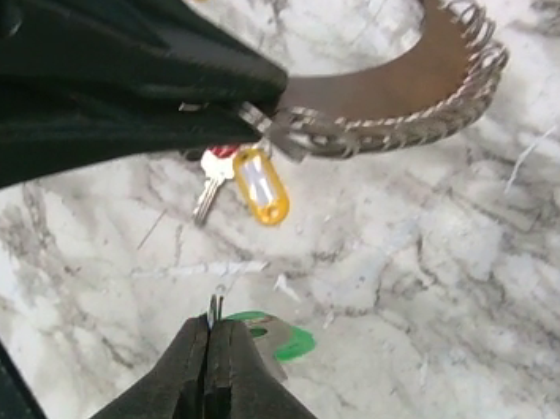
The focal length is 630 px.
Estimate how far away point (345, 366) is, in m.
0.324
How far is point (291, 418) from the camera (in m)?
0.086
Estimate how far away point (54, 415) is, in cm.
40.3
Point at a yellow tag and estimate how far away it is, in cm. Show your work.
Location: (258, 179)
Opposite edges: (244, 195), (278, 177)
Size in pixels = sqrt((278 - 244)^2 + (195 - 177)^2) = 38 px
Actual size ≈ 2.2 cm
Depth = focal length * actual size / size in pixels = 630 * 2.2 / 38 = 36.5 cm
